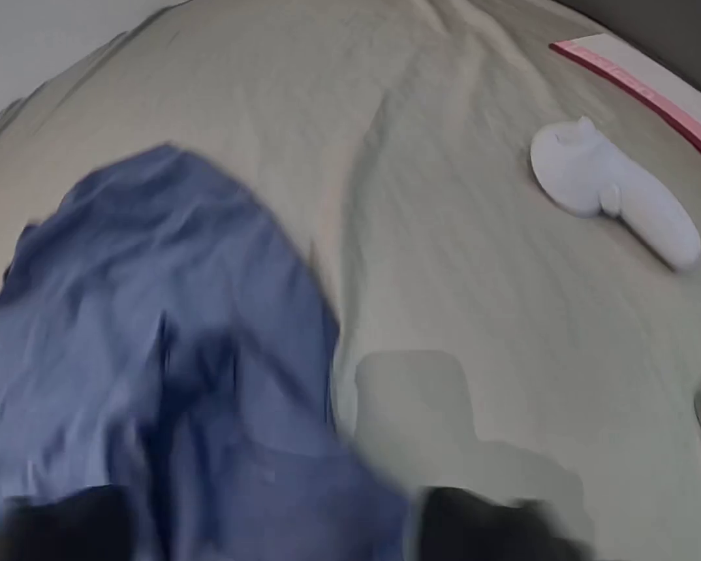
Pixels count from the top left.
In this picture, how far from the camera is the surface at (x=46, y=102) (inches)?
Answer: 24.3 in, roughly.
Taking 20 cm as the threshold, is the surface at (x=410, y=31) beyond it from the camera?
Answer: yes
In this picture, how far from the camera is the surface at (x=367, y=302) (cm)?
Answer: Its depth is about 21.3 cm.
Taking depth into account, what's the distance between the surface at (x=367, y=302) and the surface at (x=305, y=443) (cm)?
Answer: My estimate is 8.6 cm.
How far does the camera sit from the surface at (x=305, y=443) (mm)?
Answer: 171 mm or so.
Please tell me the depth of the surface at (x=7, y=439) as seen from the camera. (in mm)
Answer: 180 mm from the camera.
